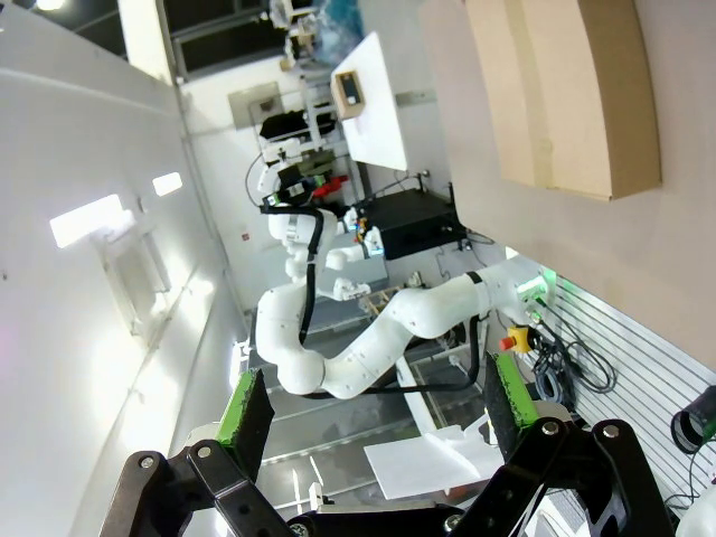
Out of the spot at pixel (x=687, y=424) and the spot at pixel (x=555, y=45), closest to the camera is the spot at pixel (x=555, y=45).
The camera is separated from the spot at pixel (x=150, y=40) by five hundred five centimetres.
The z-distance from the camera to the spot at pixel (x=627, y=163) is thirty-seven centimetres.
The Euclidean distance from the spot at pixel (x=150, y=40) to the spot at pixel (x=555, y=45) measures six hundred seventy-eight centimetres.
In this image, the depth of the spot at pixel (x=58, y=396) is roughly one hundred fifty-eight centimetres.
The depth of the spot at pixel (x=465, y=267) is three hundred thirty-three centimetres.
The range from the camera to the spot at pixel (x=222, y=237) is six hundred forty-eight centimetres.
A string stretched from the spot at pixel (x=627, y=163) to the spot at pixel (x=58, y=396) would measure two hundred twenty-seven centimetres.
